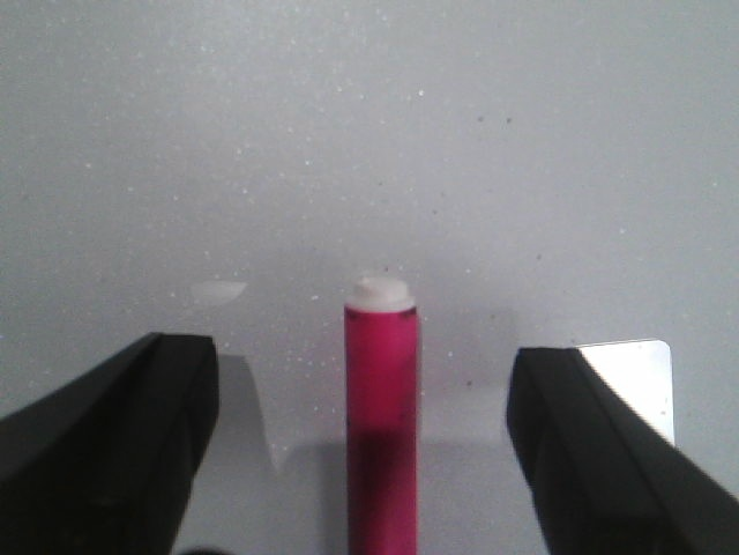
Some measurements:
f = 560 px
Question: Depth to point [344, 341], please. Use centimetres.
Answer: Roughly 13.1 centimetres.

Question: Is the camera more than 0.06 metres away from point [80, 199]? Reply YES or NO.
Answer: YES

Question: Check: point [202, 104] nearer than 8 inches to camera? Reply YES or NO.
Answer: YES

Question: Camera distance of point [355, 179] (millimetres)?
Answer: Around 132 millimetres.

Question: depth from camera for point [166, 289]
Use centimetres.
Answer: Point [166, 289] sits about 13.3 centimetres away.

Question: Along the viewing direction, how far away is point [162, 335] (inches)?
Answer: It's 4.3 inches away.

